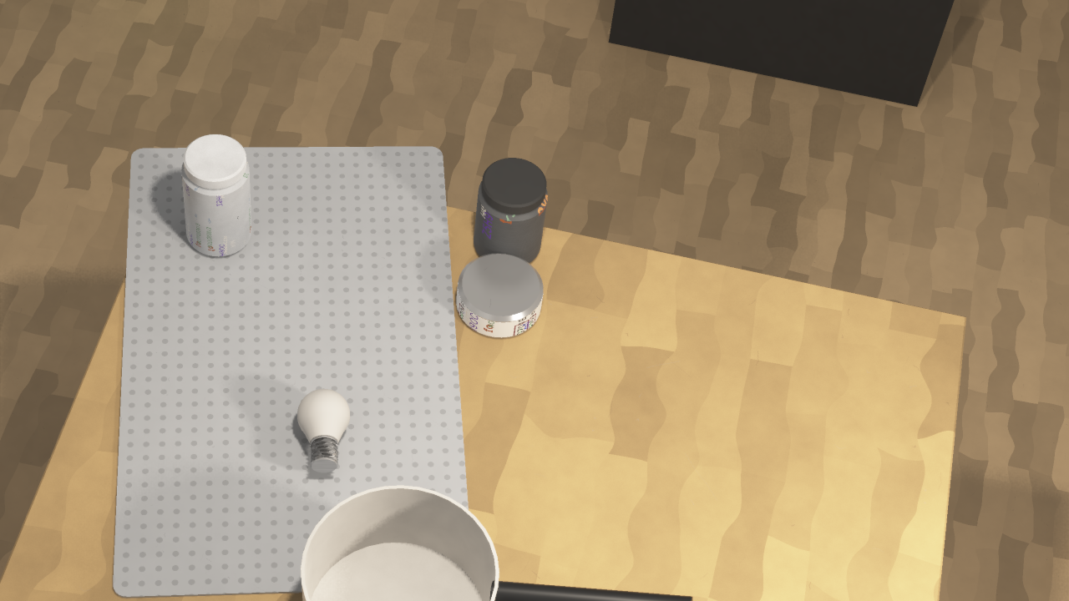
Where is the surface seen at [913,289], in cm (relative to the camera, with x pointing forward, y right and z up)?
(296.1, 53.7, 1.6)

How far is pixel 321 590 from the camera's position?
1.875 metres

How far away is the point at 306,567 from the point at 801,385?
1.793ft

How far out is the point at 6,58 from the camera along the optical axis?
307.2 centimetres

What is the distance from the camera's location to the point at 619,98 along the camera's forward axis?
313.0 cm

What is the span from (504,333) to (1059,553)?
1.020m

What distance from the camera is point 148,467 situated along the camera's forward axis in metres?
1.940

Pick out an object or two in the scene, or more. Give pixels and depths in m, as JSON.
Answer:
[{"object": "bulb", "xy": [323, 426], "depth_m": 1.935}, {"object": "can", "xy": [499, 295], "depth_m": 2.053}]

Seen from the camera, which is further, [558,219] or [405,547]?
[558,219]

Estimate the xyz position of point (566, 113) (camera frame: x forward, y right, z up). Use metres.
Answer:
(3.102, 0.048, 0.277)

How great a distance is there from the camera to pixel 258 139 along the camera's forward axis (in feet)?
9.912

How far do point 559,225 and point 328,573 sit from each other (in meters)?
1.166

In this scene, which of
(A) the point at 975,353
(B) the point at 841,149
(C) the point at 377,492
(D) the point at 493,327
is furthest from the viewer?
(B) the point at 841,149

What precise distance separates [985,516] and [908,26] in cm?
74.5

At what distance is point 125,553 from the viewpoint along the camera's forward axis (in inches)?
74.21

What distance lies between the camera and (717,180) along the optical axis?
305.0 cm

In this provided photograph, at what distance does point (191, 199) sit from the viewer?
6.646ft

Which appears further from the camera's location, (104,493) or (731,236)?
(731,236)
